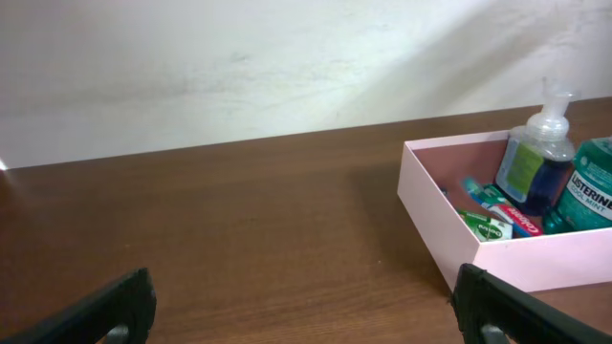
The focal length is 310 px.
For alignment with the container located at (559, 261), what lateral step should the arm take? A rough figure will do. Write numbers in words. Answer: right: two hundred forty-nine millimetres
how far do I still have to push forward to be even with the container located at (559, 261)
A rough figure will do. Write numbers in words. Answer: one hundred sixty-three millimetres
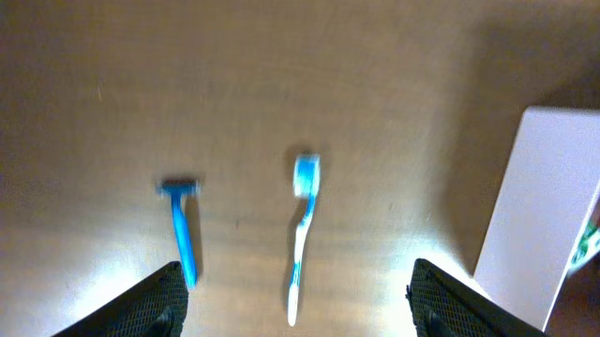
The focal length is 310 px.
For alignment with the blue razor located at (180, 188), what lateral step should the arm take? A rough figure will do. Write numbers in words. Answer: left: one hundred twenty-one millimetres
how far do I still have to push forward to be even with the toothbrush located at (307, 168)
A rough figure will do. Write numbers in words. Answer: one hundred ninety-three millimetres
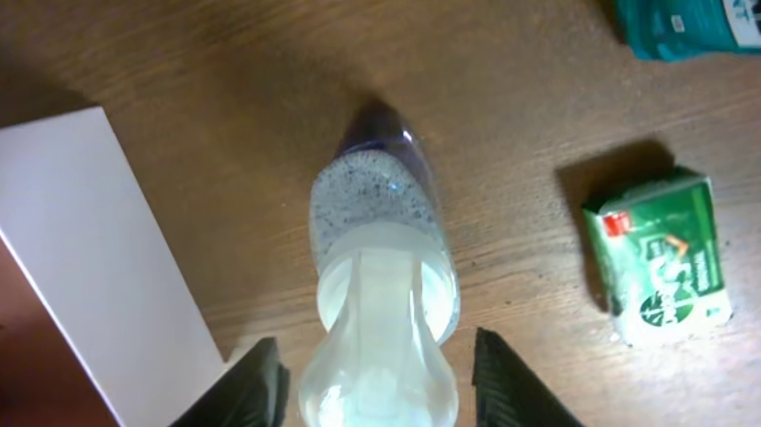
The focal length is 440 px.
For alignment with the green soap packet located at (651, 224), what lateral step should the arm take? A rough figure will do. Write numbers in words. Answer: right: one hundred forty-two millimetres
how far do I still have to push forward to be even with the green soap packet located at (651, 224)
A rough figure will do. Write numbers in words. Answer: one hundred seventeen millimetres
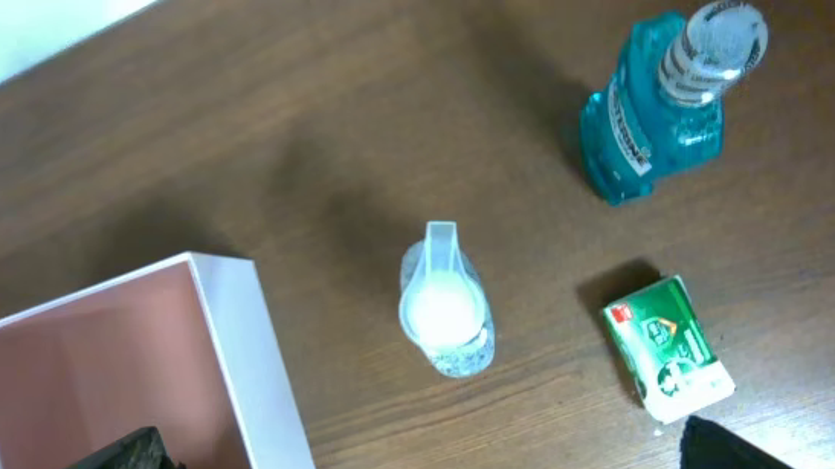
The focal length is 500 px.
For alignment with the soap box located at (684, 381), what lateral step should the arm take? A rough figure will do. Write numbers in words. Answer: right: one hundred eighty-five millimetres
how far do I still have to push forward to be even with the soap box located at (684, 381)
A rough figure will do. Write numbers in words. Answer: one hundred ninety-seven millimetres
